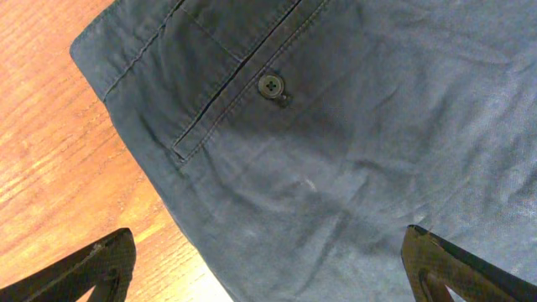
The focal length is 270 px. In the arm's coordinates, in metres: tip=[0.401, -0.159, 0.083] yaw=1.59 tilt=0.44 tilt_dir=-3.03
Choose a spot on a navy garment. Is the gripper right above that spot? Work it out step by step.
Navy garment: pixel (295, 181)
Going straight down, the gripper lands at: (271, 208)
Gap right in the picture ≈ 0.015 m
Gap up in the picture ≈ 0.017 m
Picture right, in the arm's axes = (cos(yaw), sin(yaw)) = (cos(1.59), sin(1.59)) = (-0.019, 1.000)
Picture up, in the arm's axes = (-sin(yaw), cos(yaw)) = (-1.000, -0.019)
Move = gap right * picture right + gap up * picture up = 0.015 * (-0.019, 1.000) + 0.017 * (-1.000, -0.019) = (-0.017, 0.015) m
Goal = tip + move = (0.401, -0.159) + (-0.017, 0.015) = (0.384, -0.144) m
Distance to move = sqrt((-0.017)^2 + 0.015^2) = 0.023 m
Lined up (within 0.02 m)? 0.023 >= 0.02, so no
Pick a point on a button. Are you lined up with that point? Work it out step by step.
Button: pixel (271, 82)
Going straight down, the gripper lands at: (271, 208)
Gap right in the picture ≈ 0.000 m
Gap up in the picture ≈ 0.077 m
Picture right, in the arm's axes = (cos(yaw), sin(yaw)) = (cos(1.59), sin(1.59)) = (-0.019, 1.000)
Picture up, in the arm's axes = (-sin(yaw), cos(yaw)) = (-1.000, -0.019)
Move = gap right * picture right + gap up * picture up = 0.000 * (-0.019, 1.000) + 0.077 * (-1.000, -0.019) = (-0.077, -0.001) m
Goal = tip + move = (0.401, -0.159) + (-0.077, -0.001) = (0.324, -0.160) m
Distance to move = sqrt((-0.077)^2 + (-0.001)^2) = 0.077 m
Lined up (within 0.02 m)? 0.077 >= 0.02, so no
